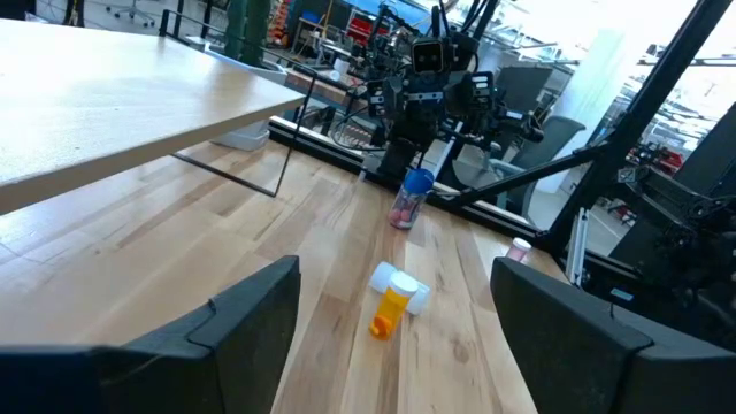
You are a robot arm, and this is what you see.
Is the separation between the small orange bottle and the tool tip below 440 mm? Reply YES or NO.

YES

